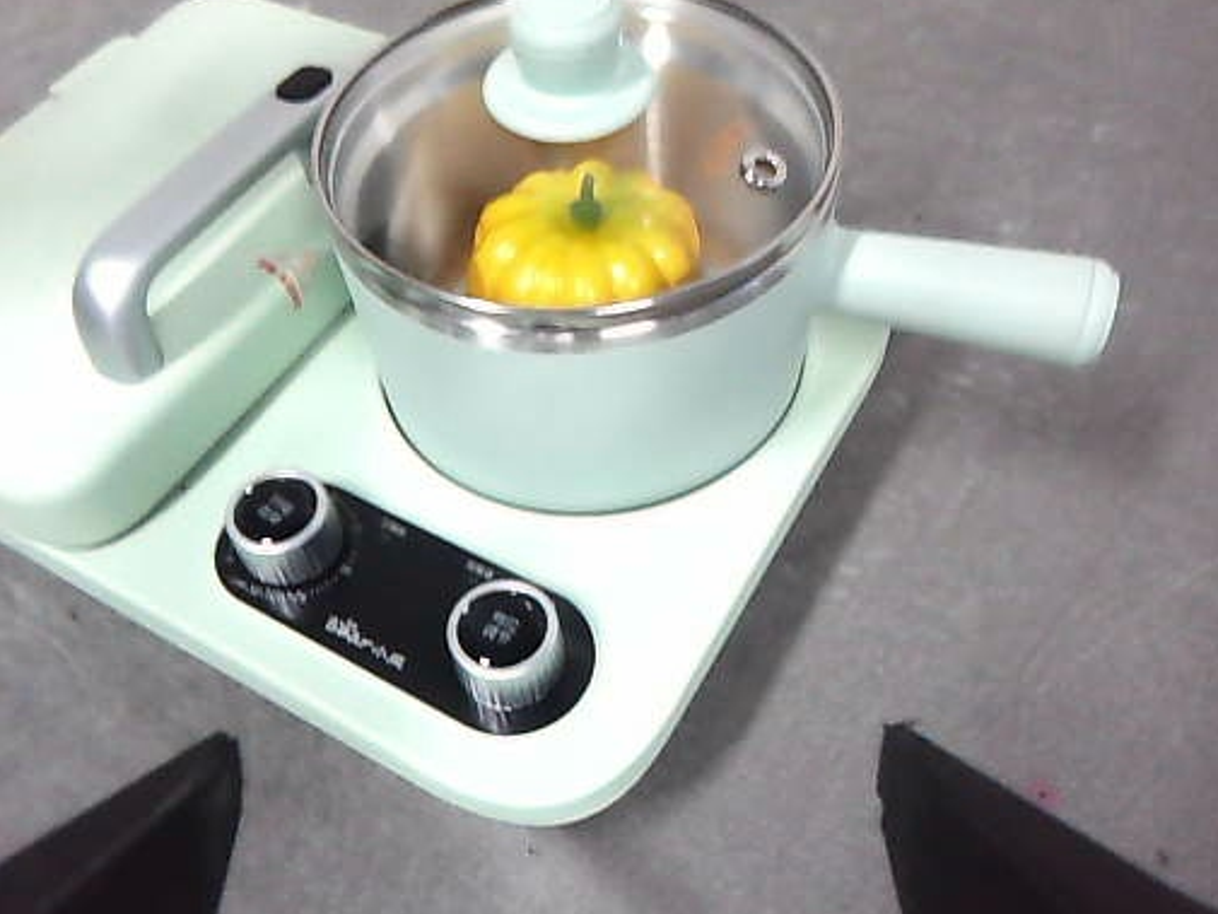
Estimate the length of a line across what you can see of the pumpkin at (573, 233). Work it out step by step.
True span: about 7.7 cm
Edges: (473, 233), (700, 233)
Span in pixels = 700 - 473 = 227 px
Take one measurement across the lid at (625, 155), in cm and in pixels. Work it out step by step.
True span: about 15.5 cm
Edges: (317, 155), (835, 155)
Span in pixels = 835 - 317 = 518 px
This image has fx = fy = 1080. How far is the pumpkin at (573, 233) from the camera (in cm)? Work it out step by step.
Depth = focal length * true span / span in pixels = 1080 * 7.7 / 227 = 36.6 cm
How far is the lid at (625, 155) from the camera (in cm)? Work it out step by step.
Depth = focal length * true span / span in pixels = 1080 * 15.5 / 518 = 32.3 cm
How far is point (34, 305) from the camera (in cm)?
38.2
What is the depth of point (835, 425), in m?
0.372
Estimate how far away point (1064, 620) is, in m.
0.382
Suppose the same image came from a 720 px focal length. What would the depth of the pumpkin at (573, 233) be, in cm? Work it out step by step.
Depth = focal length * true span / span in pixels = 720 * 7.7 / 227 = 24.4 cm
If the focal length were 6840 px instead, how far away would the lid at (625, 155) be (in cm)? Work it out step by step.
Depth = focal length * true span / span in pixels = 6840 * 15.5 / 518 = 204.7 cm
